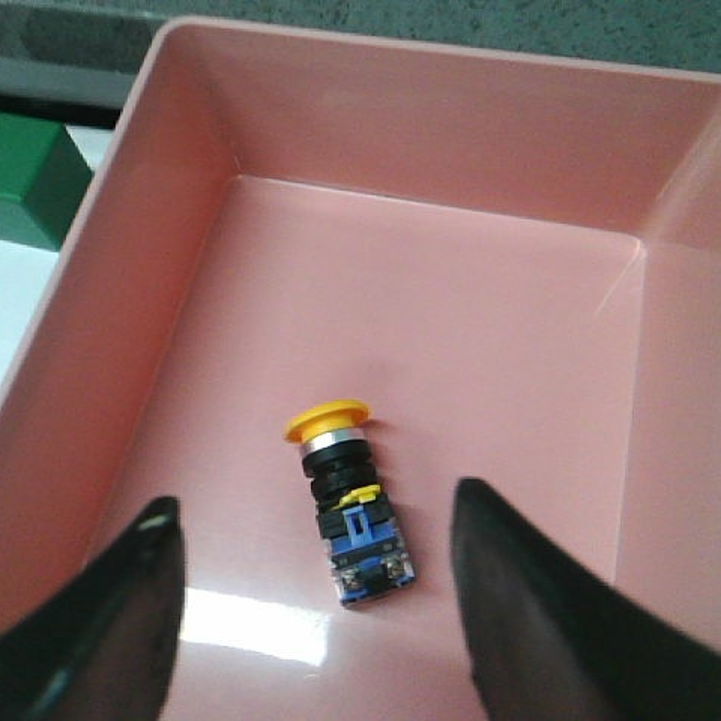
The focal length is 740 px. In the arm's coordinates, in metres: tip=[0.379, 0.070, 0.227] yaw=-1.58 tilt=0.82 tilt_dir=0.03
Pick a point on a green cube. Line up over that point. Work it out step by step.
Green cube: pixel (17, 173)
Going straight down, the gripper lands at: (352, 649)
Gap right in the picture ≈ -0.153 m
Gap up in the picture ≈ 0.211 m
Picture right, in the arm's axes = (cos(yaw), sin(yaw)) = (cos(-1.58), sin(-1.58)) = (-0.009, -1.000)
Picture up, in the arm's axes = (-sin(yaw), cos(yaw)) = (1.000, -0.009)
Move = gap right * picture right + gap up * picture up = -0.153 * (-0.009, -1.000) + 0.211 * (1.000, -0.009) = (0.212, 0.151) m
New position = tip + move = (0.379, 0.070) + (0.212, 0.151) = (0.591, 0.221) m
Distance to move = sqrt(0.212^2 + 0.151^2) = 0.260 m
Lined up before the move (within 0.02 m)? 0.260 >= 0.02, so no
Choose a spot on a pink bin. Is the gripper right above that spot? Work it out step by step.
Pink bin: pixel (487, 244)
Going straight down, the gripper lands at: (352, 649)
Gap right in the picture ≈ 0.074 m
Gap up in the picture ≈ 0.185 m
Picture right, in the arm's axes = (cos(yaw), sin(yaw)) = (cos(-1.58), sin(-1.58)) = (-0.009, -1.000)
Picture up, in the arm's axes = (-sin(yaw), cos(yaw)) = (1.000, -0.009)
Move = gap right * picture right + gap up * picture up = 0.074 * (-0.009, -1.000) + 0.185 * (1.000, -0.009) = (0.184, -0.076) m
New position = tip + move = (0.379, 0.070) + (0.184, -0.076) = (0.563, -0.006) m
Distance to move = sqrt(0.184^2 + (-0.076)^2) = 0.199 m
Lined up (within 0.02 m)? 0.199 >= 0.02, so no
